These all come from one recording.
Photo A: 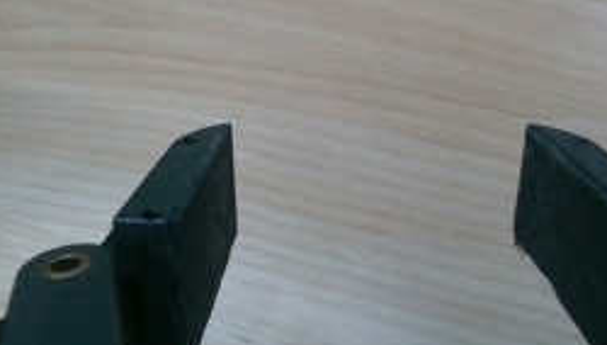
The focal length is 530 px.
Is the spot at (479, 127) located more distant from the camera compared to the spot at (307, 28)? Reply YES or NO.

NO.

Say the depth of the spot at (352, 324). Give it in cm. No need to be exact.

14 centimeters.

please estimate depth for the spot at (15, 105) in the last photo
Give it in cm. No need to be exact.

19 centimeters.

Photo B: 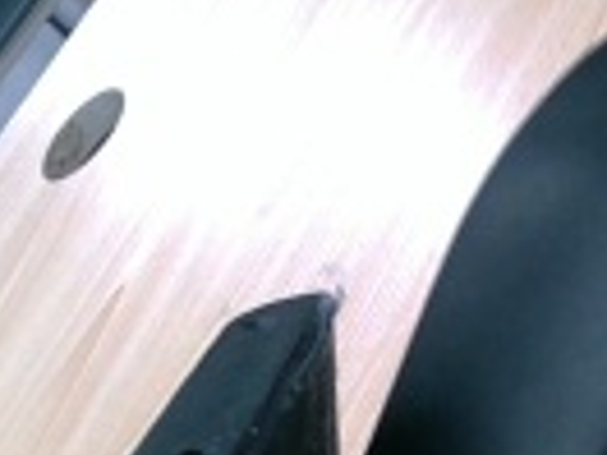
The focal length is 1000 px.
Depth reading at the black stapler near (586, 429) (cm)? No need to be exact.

8 centimeters.

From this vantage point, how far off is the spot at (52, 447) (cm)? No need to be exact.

33 centimeters.

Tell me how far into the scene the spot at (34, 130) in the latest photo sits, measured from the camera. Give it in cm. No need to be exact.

49 centimeters.

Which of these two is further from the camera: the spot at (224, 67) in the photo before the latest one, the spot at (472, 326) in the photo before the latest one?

The spot at (224, 67) in the photo before the latest one.

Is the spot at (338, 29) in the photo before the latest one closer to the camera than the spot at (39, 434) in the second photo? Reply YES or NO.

YES.

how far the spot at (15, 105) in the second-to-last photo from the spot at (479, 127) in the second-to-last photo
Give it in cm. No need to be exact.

16 centimeters.

